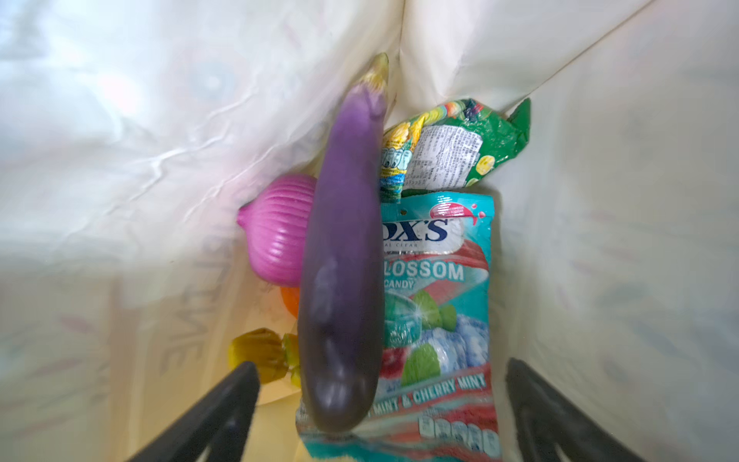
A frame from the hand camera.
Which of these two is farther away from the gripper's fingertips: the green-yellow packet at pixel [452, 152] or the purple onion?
The green-yellow packet
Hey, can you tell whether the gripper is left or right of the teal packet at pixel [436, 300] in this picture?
Left
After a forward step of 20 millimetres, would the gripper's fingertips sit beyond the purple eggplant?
No
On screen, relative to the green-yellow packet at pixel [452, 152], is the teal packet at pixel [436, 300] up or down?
Down
